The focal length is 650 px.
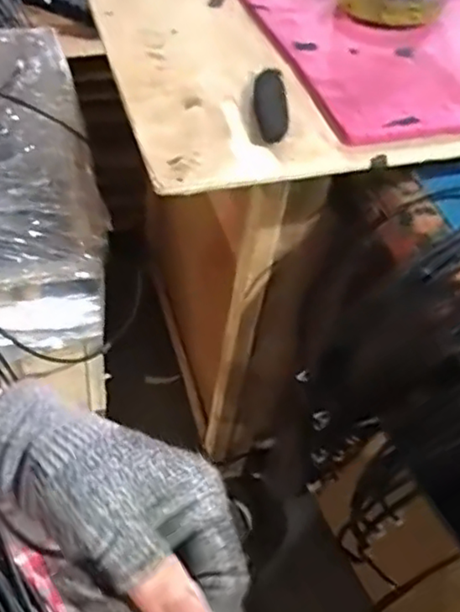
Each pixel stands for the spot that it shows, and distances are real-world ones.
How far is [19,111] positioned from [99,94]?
364 mm

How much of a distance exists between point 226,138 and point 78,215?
8.31 inches

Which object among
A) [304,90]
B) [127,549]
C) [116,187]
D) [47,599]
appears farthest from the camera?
[116,187]

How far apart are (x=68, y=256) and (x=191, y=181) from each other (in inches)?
7.67

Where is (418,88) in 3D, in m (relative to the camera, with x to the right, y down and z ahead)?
(0.162, -0.190, 0.589)

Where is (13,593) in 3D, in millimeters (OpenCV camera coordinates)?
(-159, 210, 465)

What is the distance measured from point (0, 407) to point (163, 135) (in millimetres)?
316

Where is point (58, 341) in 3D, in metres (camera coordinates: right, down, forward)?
(-0.185, 0.038, 0.686)

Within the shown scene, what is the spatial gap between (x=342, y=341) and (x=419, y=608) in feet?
1.333

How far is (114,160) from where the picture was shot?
126.1cm

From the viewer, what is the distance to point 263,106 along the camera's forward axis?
0.549 metres

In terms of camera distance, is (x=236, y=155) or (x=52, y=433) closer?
(x=52, y=433)

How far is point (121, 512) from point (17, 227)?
1.665 ft

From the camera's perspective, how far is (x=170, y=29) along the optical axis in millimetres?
646

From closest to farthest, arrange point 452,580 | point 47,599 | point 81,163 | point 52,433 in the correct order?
1. point 52,433
2. point 47,599
3. point 81,163
4. point 452,580

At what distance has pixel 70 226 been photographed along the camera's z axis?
2.195 feet

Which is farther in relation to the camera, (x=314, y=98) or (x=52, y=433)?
(x=314, y=98)

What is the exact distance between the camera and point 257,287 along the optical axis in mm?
744

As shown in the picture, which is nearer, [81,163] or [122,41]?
[122,41]

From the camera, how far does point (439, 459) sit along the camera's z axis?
50.1cm

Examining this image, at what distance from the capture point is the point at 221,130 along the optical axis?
55.1 cm

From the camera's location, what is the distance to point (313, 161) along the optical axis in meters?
0.526

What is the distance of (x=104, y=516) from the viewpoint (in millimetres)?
239
